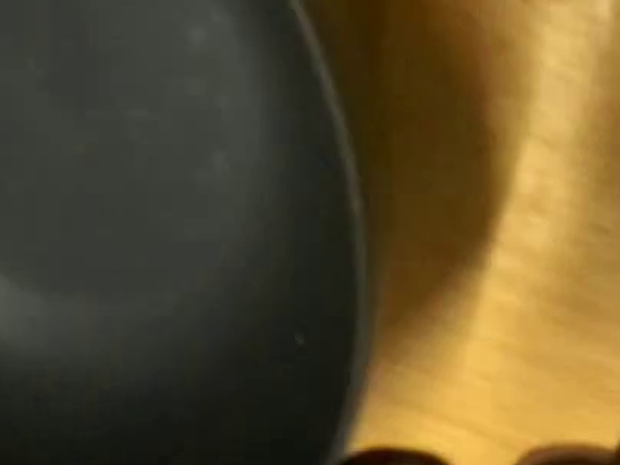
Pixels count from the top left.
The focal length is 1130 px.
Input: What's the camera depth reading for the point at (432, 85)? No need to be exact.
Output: around 8 in
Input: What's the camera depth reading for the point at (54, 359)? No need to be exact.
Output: around 10 in
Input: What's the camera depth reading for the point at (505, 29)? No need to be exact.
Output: around 8 in
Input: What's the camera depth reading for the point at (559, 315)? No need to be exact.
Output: around 8 in
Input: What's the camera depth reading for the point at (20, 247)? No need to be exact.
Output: around 10 in
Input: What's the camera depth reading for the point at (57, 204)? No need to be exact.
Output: around 10 in
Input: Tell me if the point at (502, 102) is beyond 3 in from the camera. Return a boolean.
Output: true
